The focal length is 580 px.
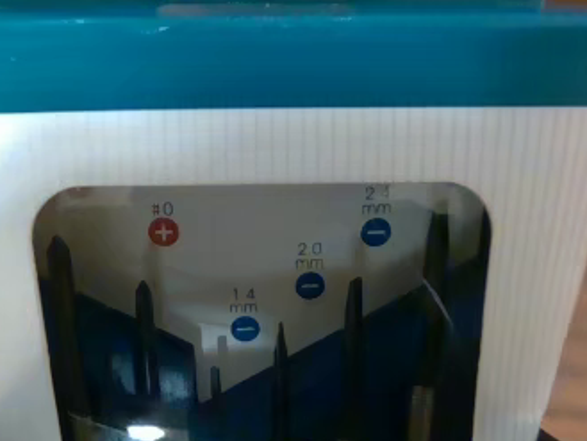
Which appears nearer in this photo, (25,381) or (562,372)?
(25,381)

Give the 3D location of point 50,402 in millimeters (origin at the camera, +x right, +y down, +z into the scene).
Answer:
(-30, 23, 69)

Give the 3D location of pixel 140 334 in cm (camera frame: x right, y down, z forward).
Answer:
(-2.0, 1.5, 7.5)

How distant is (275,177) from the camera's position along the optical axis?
0.205 feet

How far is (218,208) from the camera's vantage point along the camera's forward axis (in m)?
0.074

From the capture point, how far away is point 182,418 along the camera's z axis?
0.076 meters

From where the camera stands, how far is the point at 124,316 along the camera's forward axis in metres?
0.075

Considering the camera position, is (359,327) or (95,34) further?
(359,327)

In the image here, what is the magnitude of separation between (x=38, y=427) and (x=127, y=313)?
0.018m

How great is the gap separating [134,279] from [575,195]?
0.175 feet

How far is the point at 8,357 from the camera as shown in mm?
66

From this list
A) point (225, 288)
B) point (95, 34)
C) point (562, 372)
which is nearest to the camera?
point (95, 34)

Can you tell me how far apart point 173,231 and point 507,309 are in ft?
0.137

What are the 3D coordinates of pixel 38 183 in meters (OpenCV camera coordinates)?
(-0.027, -0.004, 0.060)

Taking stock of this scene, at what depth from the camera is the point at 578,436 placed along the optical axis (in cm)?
15.2

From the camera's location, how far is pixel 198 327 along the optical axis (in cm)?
7.6

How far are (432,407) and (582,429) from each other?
99 millimetres

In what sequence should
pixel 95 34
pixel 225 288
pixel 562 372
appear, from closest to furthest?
pixel 95 34
pixel 225 288
pixel 562 372

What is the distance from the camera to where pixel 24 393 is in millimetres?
68

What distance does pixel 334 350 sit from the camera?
0.256 ft

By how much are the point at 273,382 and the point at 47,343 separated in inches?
1.17

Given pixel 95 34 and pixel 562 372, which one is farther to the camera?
pixel 562 372
